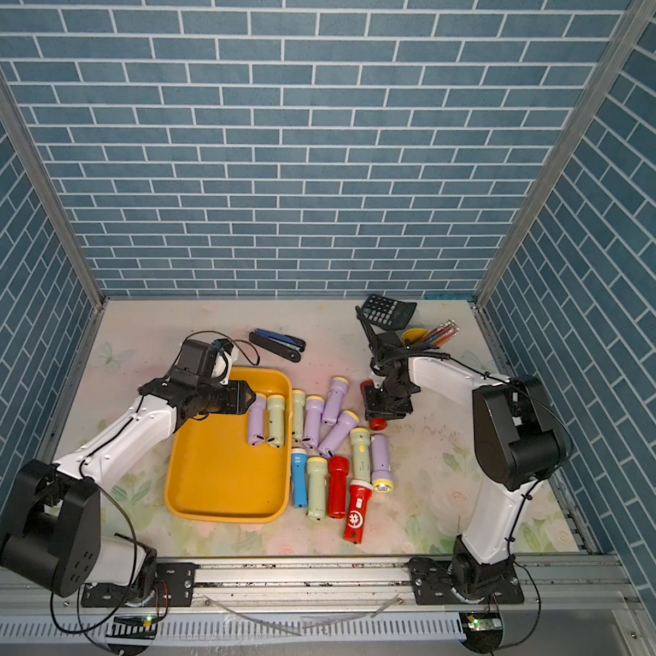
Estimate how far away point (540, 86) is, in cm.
83.3
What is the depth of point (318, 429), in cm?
94.0
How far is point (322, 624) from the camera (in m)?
0.715
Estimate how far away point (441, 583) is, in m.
0.749
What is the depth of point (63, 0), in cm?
72.4
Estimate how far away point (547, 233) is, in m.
0.995
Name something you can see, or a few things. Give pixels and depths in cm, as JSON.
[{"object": "black and blue stapler", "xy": [288, 347], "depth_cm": 110.1}, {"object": "red flashlight white logo", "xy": [359, 495], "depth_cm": 83.1}, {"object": "red flashlight lower plain", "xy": [337, 477], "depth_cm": 86.0}, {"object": "blue flashlight", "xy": [300, 456], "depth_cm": 88.1}, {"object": "green flashlight", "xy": [316, 467], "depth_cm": 85.5}]
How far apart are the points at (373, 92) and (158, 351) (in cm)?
81.3
